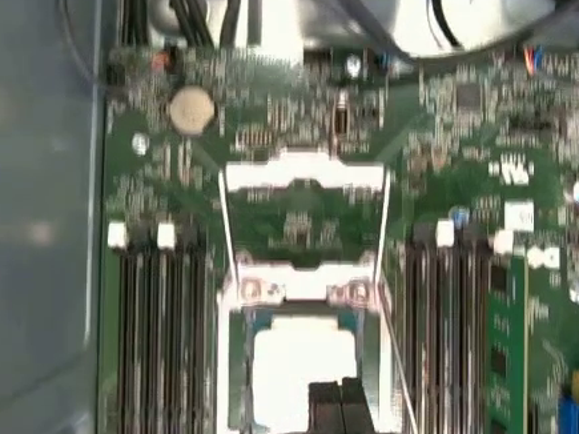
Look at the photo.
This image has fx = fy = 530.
Input: How far does the spot at (390,140) lie from the point of view of this shot?
A: 0.151m B: 0.232m
Output: B
Input: Distance from the spot at (35,296) to the spot at (282,123)?
A: 0.060m B: 0.015m C: 0.119m D: 0.030m
Output: C
Input: Depth estimate for the spot at (529,95), please.
A: 0.472m B: 0.112m C: 0.230m
Output: C
Input: Quick one: depth of the spot at (282,123)?
A: 0.371m B: 0.147m C: 0.234m D: 0.093m
Output: C
Input: I want to know how far the spot at (222,374) is from the spot at (529,95).
A: 0.183m B: 0.276m
Output: A
Input: distance from camera to the spot at (241,208)?
A: 0.235m B: 0.109m C: 0.050m
Output: A
